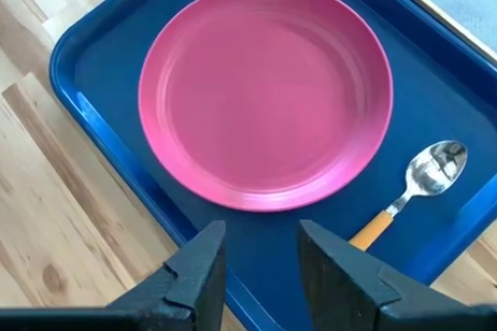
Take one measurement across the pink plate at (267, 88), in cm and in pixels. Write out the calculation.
Actual size ≈ 24.9 cm
Opposite edges: (139, 96), (392, 96)
Size in the image = 392 − 139 = 253 px
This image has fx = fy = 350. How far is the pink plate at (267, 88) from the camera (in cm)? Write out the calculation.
Depth = focal length × actual size ÷ size in the image = 350 × 24.9 ÷ 253 = 34.4 cm
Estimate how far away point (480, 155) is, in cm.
35.1
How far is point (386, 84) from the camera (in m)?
0.34
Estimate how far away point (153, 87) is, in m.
0.36
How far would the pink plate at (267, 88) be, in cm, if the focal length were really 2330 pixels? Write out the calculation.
Depth = focal length × actual size ÷ size in the image = 2330 × 24.9 ÷ 253 = 229.3 cm
